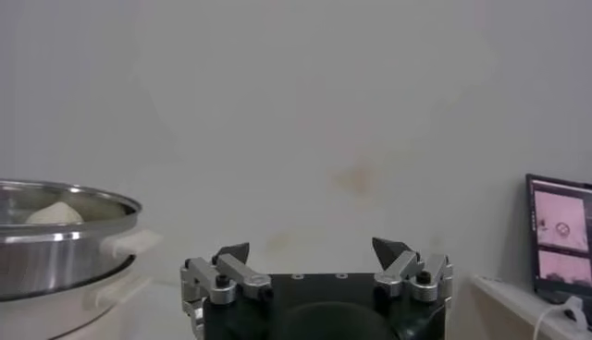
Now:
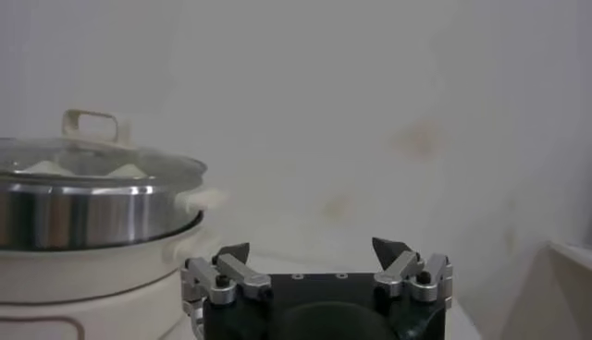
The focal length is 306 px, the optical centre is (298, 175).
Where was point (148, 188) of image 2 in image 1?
[74, 233]
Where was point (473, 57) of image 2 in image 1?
[401, 110]
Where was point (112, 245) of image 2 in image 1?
[26, 295]
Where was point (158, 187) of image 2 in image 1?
[85, 232]
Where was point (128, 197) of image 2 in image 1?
[49, 244]
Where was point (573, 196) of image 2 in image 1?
[486, 235]
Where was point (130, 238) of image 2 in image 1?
[50, 287]
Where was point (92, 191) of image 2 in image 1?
[6, 240]
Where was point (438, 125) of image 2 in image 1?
[373, 169]
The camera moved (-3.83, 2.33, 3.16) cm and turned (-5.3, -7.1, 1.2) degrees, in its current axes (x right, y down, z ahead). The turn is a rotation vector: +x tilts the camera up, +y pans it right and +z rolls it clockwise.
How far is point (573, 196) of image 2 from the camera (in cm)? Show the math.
In image 1: (486, 235)
Lens distortion: small
Corrected for the turn = (486, 235) rotated by (5.3, 7.1, -1.2) degrees = (541, 205)
Shift in x = 541 − 573 = -32 px
Pixels from centre = 541 − 298 = 243 px
Depth = (focal length × move right − pixels from centre × move ahead) ÷ shift = (306 × (-3.83) − 243 × 3.16) ÷ (-32) = (-1171.98 − 767.88) ÷ (-32) = -1939.86 ÷ (-32) = 60.6 cm
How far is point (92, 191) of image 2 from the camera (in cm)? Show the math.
In image 1: (6, 240)
Lens distortion: small
Corrected for the turn = (6, 240) rotated by (5.3, 7.1, -1.2) degrees = (76, 211)
Shift in y = 211 − 191 = 20 px
Pixels from centre = 211 − 175 = 36 px
Depth = (focal length × move down − pixels from centre × move ahead) ÷ shift = (306 × 2.33 − 36 × 3.16) ÷ 20 = (712.98 − 113.76) ÷ 20 = 599.22 ÷ 20 = 30.0 cm
